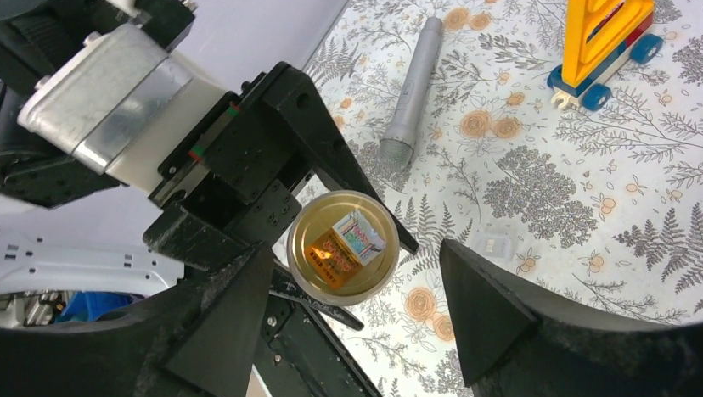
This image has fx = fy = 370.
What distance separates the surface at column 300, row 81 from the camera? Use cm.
The depth is 16.4 centimeters.
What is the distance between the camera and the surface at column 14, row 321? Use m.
That's 1.120 meters.
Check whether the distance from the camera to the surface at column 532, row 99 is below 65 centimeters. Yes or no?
yes
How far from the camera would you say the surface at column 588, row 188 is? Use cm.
About 37.3 centimeters from the camera.
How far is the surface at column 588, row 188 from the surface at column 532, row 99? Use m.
That's roughly 0.128 meters.
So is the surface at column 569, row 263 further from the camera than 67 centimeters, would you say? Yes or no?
no
